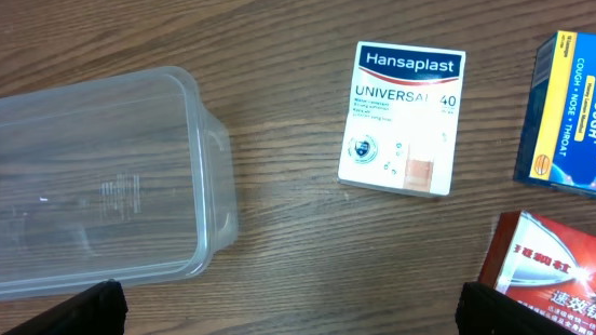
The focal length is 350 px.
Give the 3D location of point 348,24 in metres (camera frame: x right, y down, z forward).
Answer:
(0.044, -0.126, 0.312)

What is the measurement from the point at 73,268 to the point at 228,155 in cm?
18.3

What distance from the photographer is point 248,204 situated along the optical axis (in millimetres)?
302

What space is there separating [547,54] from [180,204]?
31.9 centimetres

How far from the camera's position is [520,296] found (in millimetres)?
238

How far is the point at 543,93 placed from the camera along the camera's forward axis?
26.2cm

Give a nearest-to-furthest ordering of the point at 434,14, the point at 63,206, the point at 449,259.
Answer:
the point at 449,259
the point at 434,14
the point at 63,206

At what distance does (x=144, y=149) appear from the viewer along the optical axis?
12.66 inches

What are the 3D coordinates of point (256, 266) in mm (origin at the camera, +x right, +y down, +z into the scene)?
(-35, 84, 295)

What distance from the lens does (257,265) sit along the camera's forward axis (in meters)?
0.295

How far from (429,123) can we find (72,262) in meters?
0.333

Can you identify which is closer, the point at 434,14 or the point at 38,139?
the point at 434,14

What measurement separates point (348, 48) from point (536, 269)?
0.221 meters

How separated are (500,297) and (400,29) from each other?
0.892ft

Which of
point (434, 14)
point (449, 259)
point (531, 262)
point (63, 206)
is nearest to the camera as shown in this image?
point (531, 262)

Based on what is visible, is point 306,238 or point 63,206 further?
point 63,206

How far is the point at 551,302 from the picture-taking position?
23.6 cm

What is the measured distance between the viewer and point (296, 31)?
0.317m

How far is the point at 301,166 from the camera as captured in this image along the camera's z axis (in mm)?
301

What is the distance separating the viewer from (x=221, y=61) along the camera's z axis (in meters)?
0.323

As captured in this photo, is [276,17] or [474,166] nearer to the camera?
[474,166]

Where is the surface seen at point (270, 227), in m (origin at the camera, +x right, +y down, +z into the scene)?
(-0.024, 0.051, 0.298)

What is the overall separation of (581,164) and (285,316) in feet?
0.802
